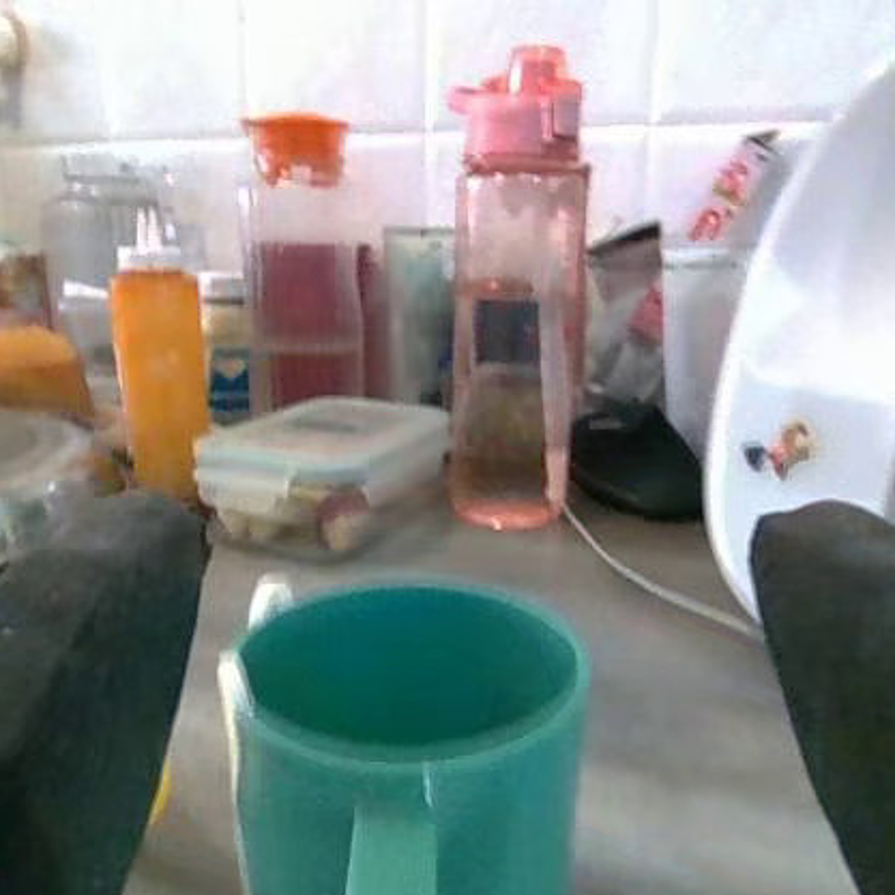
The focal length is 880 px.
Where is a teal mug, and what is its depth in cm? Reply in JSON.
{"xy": [406, 782], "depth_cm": 15.9}
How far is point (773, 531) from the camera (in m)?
0.097
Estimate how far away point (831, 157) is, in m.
0.435
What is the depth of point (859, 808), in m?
0.078
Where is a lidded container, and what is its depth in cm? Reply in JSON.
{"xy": [312, 462], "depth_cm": 47.1}
